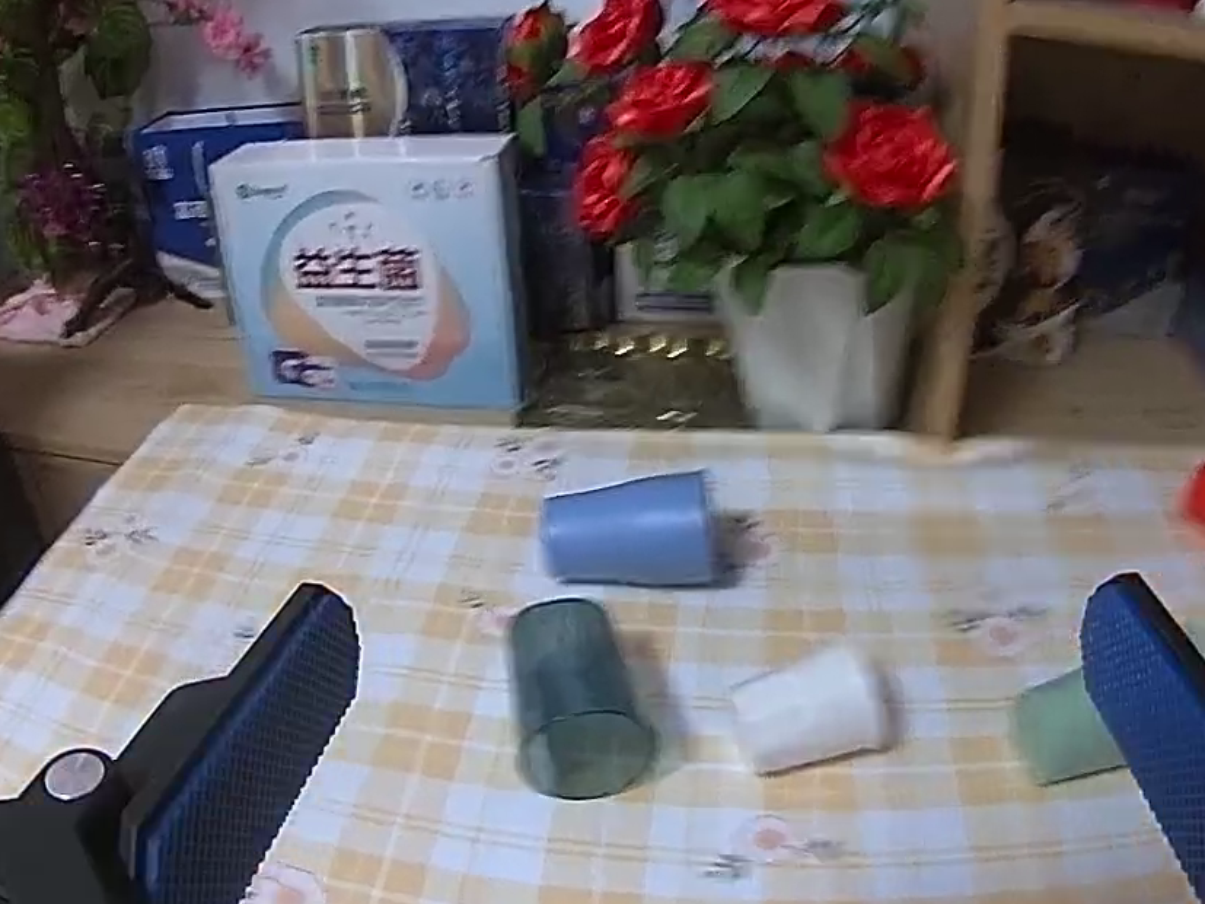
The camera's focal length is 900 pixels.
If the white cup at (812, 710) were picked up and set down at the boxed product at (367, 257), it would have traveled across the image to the left.
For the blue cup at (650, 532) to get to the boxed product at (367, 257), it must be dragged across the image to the left.
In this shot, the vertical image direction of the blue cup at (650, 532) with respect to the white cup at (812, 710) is up.
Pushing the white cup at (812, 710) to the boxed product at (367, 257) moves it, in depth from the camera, farther
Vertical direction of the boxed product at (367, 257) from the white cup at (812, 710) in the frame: up
